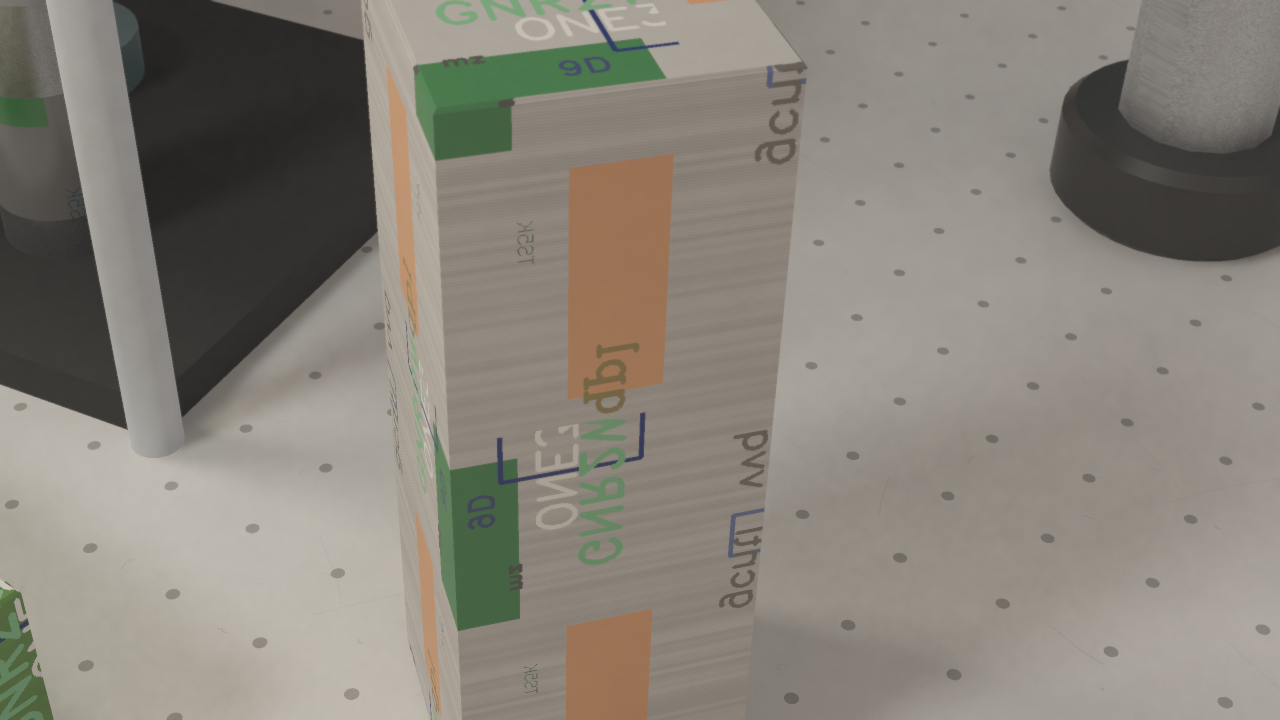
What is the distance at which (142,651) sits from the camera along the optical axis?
0.476 metres

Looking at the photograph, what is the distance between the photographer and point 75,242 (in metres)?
0.587

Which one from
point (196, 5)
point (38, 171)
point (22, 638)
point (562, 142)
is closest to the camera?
point (562, 142)

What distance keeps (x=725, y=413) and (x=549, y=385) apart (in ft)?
0.130

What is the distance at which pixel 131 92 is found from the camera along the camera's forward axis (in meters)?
0.676

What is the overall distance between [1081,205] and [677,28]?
0.350 metres

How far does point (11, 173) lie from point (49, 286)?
0.037 m

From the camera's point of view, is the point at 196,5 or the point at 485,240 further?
the point at 196,5

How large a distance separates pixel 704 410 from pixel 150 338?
0.214 metres

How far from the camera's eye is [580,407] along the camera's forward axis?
351mm

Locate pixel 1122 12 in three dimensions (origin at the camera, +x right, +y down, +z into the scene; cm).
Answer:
(21.0, -15.1, 78.4)

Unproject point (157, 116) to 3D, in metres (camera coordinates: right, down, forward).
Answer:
(-0.177, -0.090, 0.663)

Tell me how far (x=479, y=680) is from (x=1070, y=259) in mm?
323

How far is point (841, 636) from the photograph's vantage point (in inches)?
19.20

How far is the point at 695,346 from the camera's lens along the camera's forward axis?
351 millimetres

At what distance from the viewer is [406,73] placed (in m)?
0.323

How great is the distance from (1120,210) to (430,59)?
0.375 meters

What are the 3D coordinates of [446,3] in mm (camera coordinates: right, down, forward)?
(-36, -66, 332)

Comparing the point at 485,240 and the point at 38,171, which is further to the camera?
the point at 38,171

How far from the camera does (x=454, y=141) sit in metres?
0.306

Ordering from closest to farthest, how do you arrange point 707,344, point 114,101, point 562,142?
point 562,142 < point 707,344 < point 114,101

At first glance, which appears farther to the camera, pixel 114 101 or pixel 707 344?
pixel 114 101

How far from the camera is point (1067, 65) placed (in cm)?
74.4
